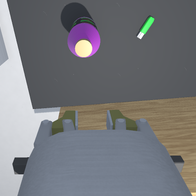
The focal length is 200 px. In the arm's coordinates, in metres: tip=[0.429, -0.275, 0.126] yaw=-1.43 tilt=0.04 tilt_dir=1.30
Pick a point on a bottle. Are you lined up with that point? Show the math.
Bottle: at (83, 34)
Spot straight below the gripper: (88, 49)
Gap right in the picture ≈ -0.008 m
Gap up in the picture ≈ 0.020 m
Picture right, in the arm's axes = (cos(yaw), sin(yaw)) = (cos(-1.43), sin(-1.43)) = (0.140, -0.990)
Picture up, in the arm's axes = (-sin(yaw), cos(yaw)) = (0.990, 0.140)
Move = gap right · picture right + gap up · picture up = -0.008 · (0.140, -0.990) + 0.020 · (0.990, 0.140) = (0.019, 0.011) m
Target = tip + move = (0.429, -0.275) + (0.019, 0.011) = (0.448, -0.264) m
Length of the move = √(0.019² + 0.011²) = 0.022 m
Lined up (within 0.02 m)? 0.022 ≥ 0.02, so no
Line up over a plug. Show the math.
Plug: at (145, 27)
Spot straight below the gripper: (88, 49)
Gap right in the picture ≈ 0.145 m
Gap up in the picture ≈ 0.011 m
Picture right, in the arm's axes = (cos(yaw), sin(yaw)) = (cos(-1.43), sin(-1.43)) = (0.140, -0.990)
Picture up, in the arm's axes = (-sin(yaw), cos(yaw)) = (0.990, 0.140)
Move = gap right · picture right + gap up · picture up = 0.145 · (0.140, -0.990) + 0.011 · (0.990, 0.140) = (0.031, -0.142) m
Target = tip + move = (0.429, -0.275) + (0.031, -0.142) = (0.460, -0.417) m
Length of the move = √(0.031² + (-0.142)²) = 0.145 m
Lined up already (within 0.02 m)? 0.145 ≥ 0.02, so no
